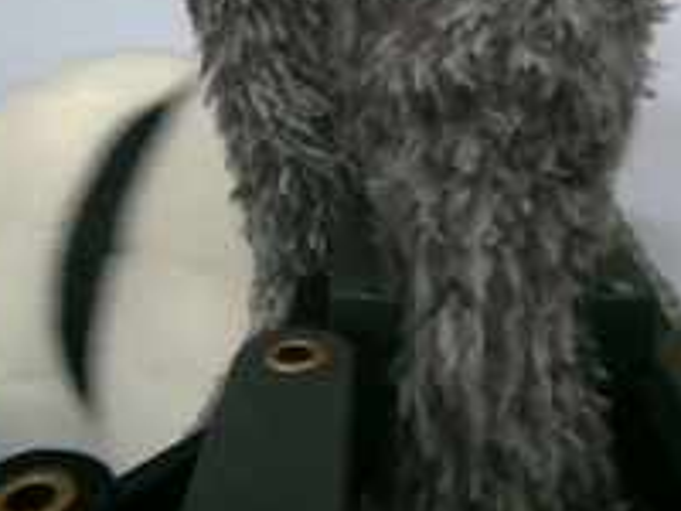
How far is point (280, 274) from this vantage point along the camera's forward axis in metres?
0.105

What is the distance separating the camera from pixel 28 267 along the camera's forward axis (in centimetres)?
21.8

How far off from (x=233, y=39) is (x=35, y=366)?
0.531ft

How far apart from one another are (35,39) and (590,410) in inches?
18.21

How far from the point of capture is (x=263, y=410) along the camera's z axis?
6.7 cm

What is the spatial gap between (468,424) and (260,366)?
2.1 centimetres

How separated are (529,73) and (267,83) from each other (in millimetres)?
38

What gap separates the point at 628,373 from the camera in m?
0.077

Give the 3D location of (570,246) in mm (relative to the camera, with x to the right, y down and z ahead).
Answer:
(23, -1, 73)

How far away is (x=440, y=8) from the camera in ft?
0.238

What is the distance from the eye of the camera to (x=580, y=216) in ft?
0.237

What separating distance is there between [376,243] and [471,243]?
1.6cm

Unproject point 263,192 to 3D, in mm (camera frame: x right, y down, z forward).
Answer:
(-10, -8, 98)

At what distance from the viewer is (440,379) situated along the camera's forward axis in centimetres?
7.4

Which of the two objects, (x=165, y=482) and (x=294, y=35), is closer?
(x=165, y=482)

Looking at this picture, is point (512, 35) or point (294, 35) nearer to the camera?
point (512, 35)

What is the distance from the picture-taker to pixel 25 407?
23.3 cm

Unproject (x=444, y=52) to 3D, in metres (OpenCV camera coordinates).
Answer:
(0.010, -0.020, 0.070)

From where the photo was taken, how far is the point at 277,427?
0.065m
